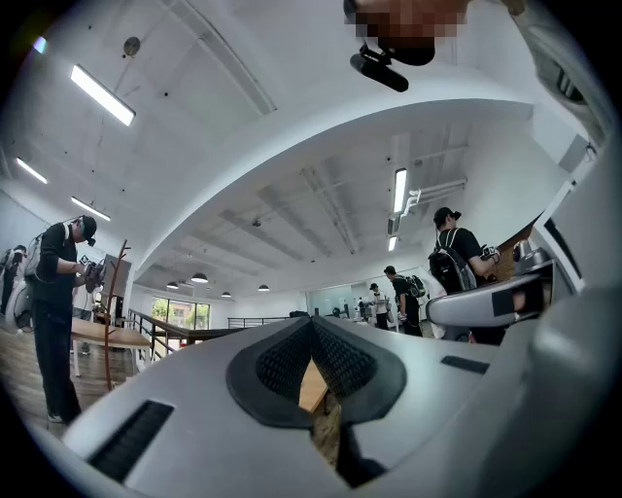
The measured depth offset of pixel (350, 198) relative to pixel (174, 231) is 1.73 metres.
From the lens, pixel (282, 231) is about 4.59 metres away.
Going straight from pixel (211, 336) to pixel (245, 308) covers 6.63 metres.
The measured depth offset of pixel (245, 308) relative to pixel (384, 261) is 0.93 metres.
